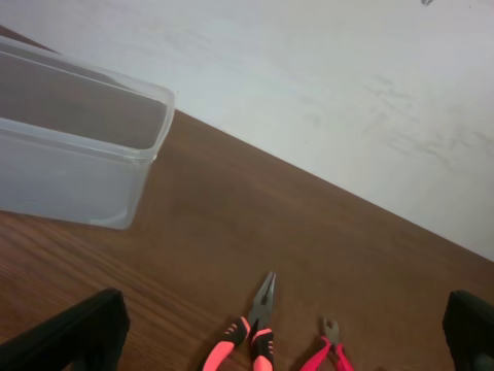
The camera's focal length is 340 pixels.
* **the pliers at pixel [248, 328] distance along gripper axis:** 130 millimetres
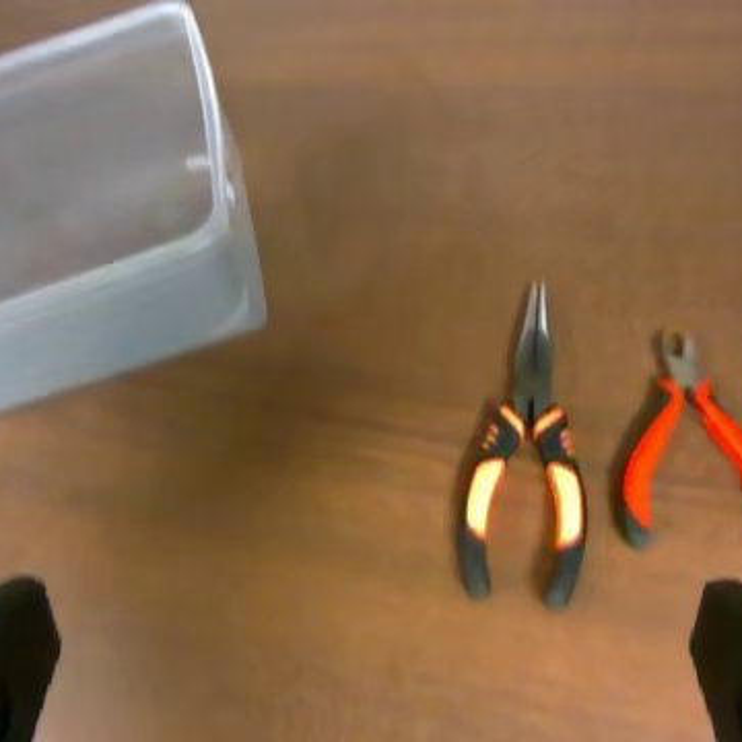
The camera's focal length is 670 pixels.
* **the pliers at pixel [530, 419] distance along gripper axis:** 216 millimetres
